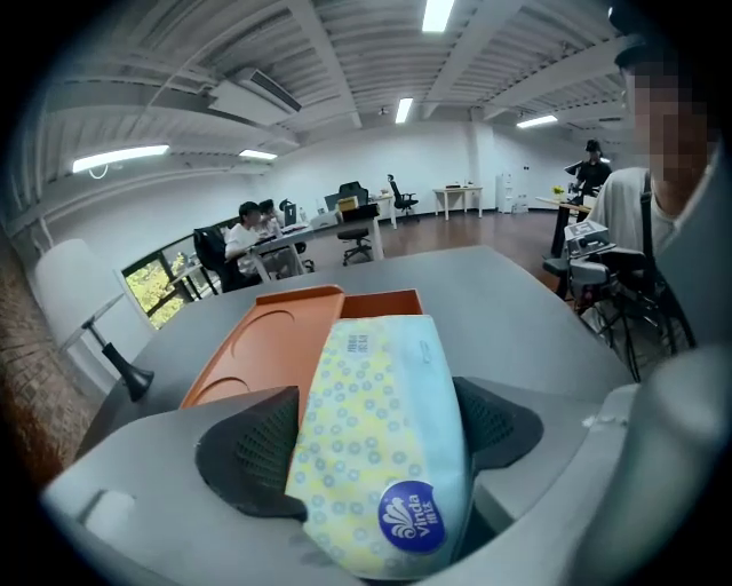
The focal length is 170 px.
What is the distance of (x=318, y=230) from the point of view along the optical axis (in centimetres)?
113.6
